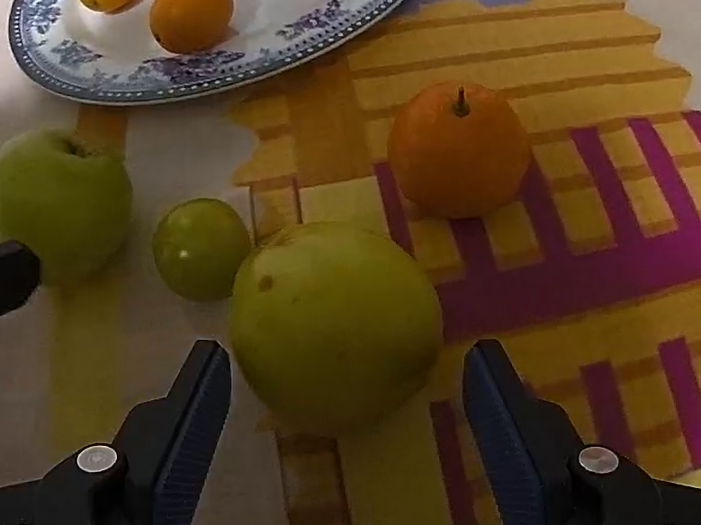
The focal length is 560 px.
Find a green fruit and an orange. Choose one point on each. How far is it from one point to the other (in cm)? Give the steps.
Green fruit: at (336, 322), depth ≈ 10.9 cm
Orange: at (461, 151), depth ≈ 14.6 cm
Gap across the image ≈ 5.0 cm
Depth gap = 14.6 - 10.9 = 3.7 cm
Distance = √(gap across the image² + depth gap²) = √(5.0² + 3.7²) = 6.2 cm
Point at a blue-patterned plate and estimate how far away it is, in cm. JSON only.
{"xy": [80, 54], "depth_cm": 21.7}
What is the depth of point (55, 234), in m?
0.140
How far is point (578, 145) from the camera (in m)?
0.178
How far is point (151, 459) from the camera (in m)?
0.077
